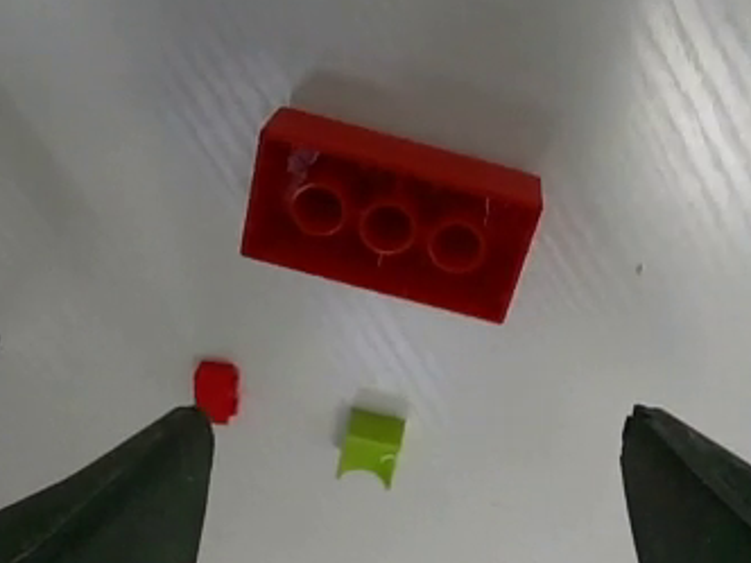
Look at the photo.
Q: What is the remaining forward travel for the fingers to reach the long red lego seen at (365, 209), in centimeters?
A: 7 centimeters
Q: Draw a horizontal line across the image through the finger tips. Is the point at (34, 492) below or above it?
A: Below
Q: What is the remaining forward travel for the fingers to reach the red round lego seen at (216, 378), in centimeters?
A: 6 centimeters
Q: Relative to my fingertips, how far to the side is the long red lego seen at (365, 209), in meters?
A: Left by 0.01 meters
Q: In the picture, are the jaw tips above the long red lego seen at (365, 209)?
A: No
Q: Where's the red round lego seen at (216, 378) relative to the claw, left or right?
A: Left
